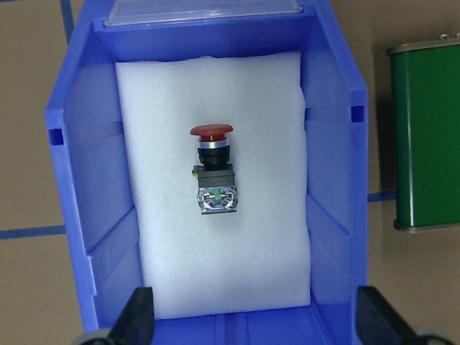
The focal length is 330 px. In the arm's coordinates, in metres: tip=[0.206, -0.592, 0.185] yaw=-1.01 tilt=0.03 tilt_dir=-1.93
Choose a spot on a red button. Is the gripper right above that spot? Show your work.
Red button: pixel (210, 132)
Going straight down, the gripper lands at: (242, 206)
Gap right in the picture ≈ -0.028 m
Gap up in the picture ≈ 0.076 m
Picture right, in the arm's axes = (cos(yaw), sin(yaw)) = (cos(-1.01), sin(-1.01)) = (0.532, -0.847)
Picture up, in the arm's axes = (-sin(yaw), cos(yaw)) = (0.847, 0.532)
Move = gap right × picture right + gap up × picture up = -0.028 × (0.532, -0.847) + 0.076 × (0.847, 0.532) = (0.049, 0.064) m
Goal = tip + move = (0.206, -0.592) + (0.049, 0.064) = (0.255, -0.528) m
Distance to move = √(0.049² + 0.064²) = 0.081 m
Lined up (within 0.02 m)? 0.081 ≥ 0.02, so no
